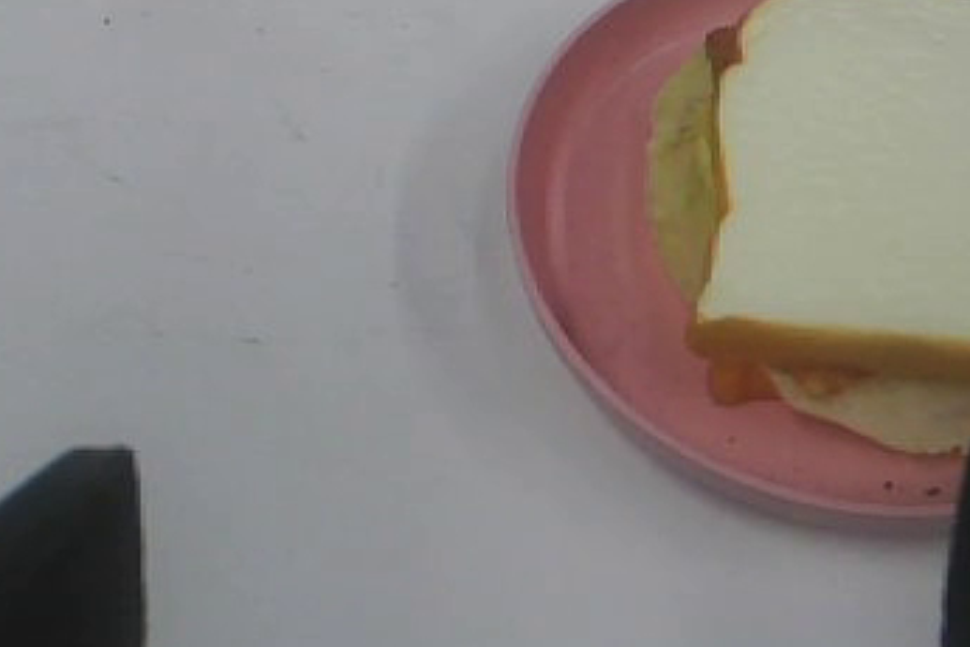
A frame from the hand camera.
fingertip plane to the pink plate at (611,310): 27cm
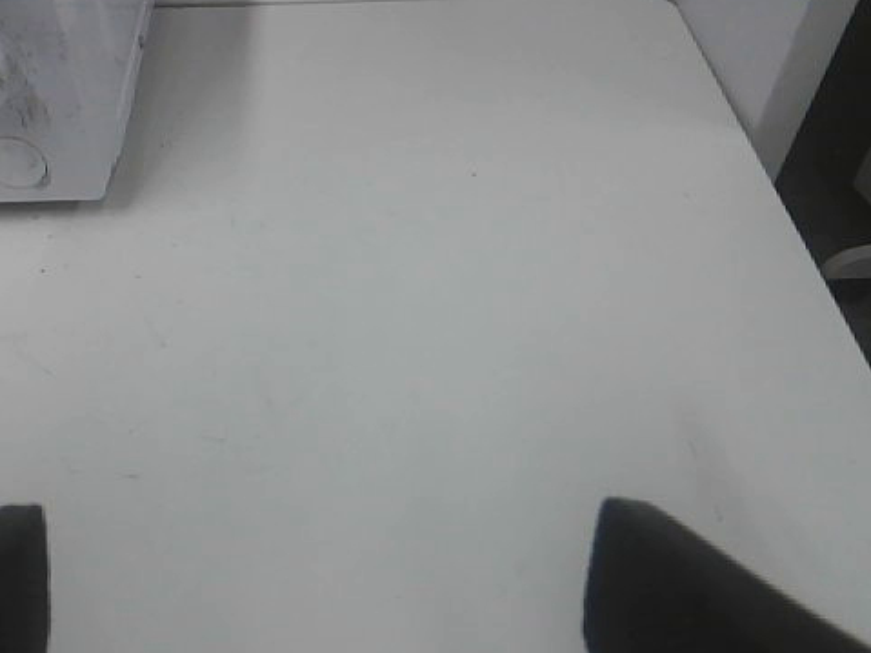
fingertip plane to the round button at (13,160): 41cm
